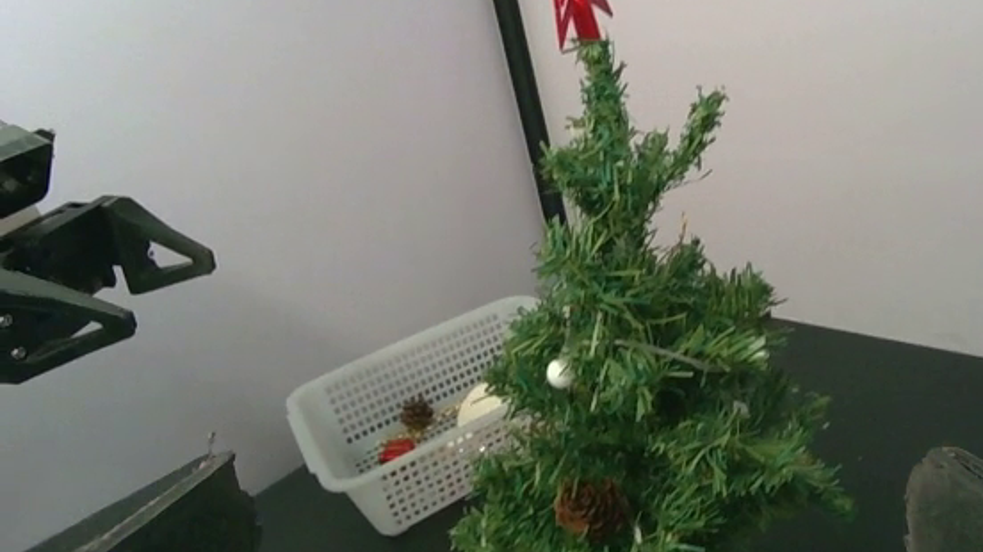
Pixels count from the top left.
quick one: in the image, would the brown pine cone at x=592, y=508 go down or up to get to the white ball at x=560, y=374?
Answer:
Up
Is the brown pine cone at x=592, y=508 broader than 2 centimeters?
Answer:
Yep
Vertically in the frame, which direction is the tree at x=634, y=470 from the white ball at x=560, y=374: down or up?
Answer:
Down
